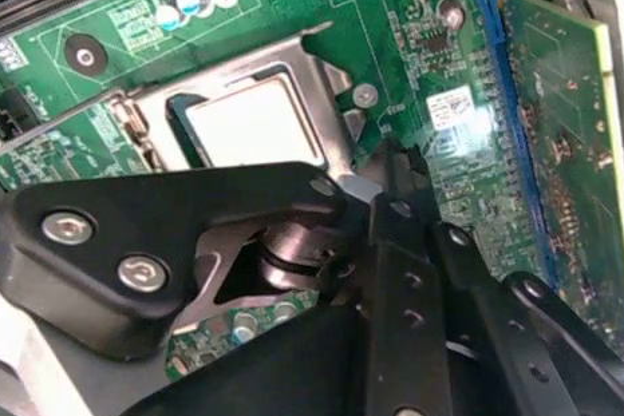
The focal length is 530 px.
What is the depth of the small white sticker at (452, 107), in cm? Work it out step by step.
Actual span ≈ 1.3 cm
Edge pixels: (430, 115), (471, 101)
Span in pixels = √((471 - 430)² + (115 - 101)²) = 43 px
Depth = focal length × actual span / span in pixels = 530 × 1.3 / 43 = 16.0 cm
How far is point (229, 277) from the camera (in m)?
0.109
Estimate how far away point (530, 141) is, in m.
0.146
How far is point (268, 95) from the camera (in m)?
0.151
